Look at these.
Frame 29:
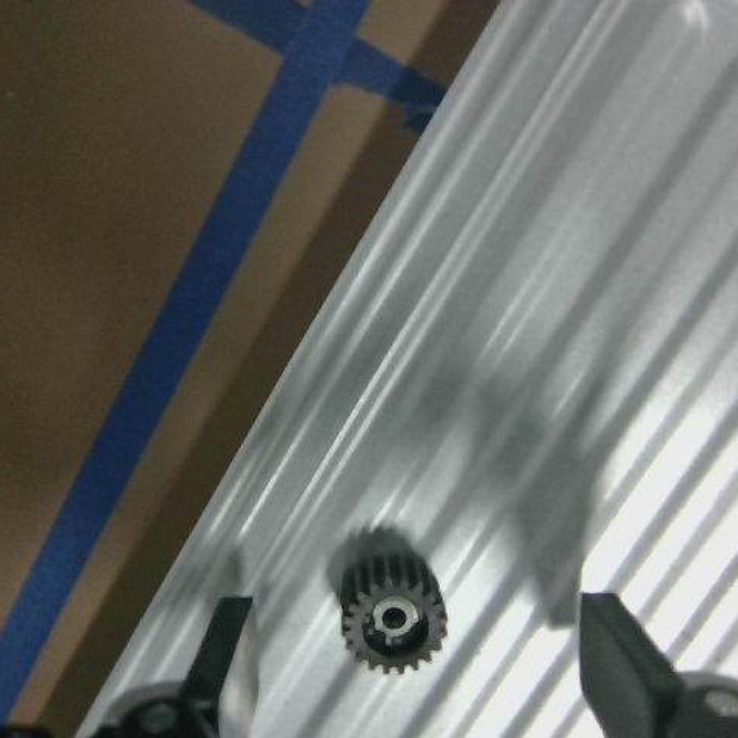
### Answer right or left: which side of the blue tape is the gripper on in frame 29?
Right.

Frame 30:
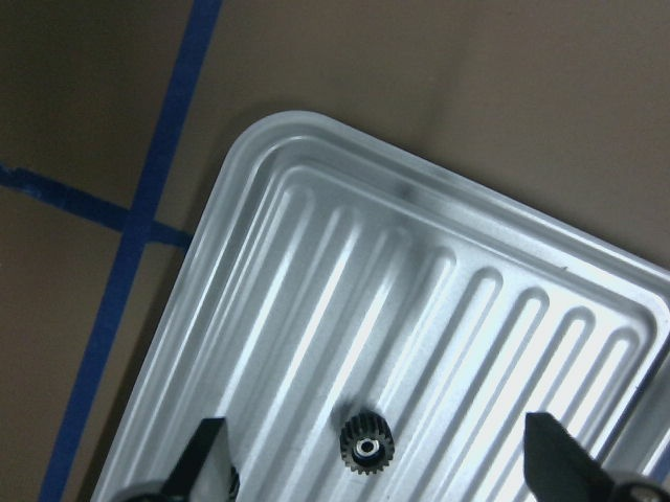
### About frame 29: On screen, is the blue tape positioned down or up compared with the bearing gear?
Up.

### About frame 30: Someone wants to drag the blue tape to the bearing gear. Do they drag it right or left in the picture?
Right.

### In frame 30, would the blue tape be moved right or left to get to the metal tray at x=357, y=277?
Right.

